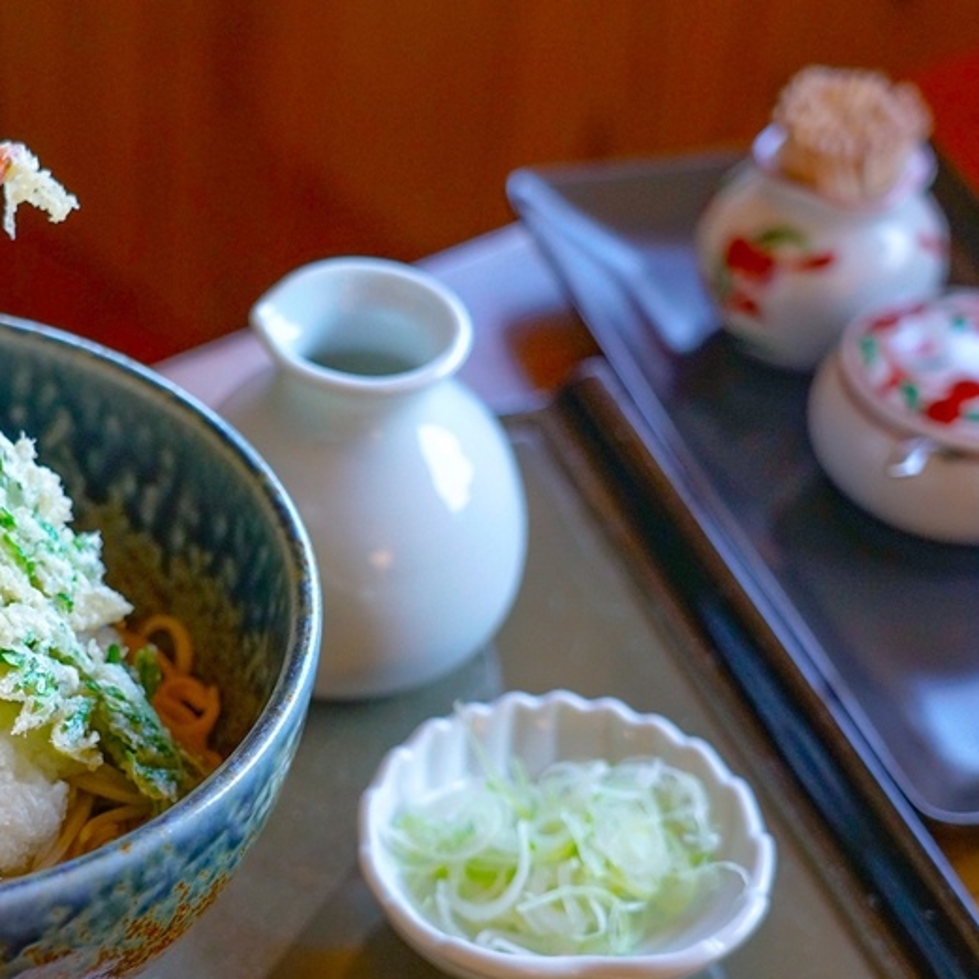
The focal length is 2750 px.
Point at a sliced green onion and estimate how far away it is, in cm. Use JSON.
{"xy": [559, 855], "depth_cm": 58.3}
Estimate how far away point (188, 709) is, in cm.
57.3
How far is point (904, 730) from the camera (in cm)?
64.7
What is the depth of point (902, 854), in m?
0.59
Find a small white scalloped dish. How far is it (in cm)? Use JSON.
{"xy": [540, 748], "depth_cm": 62.0}
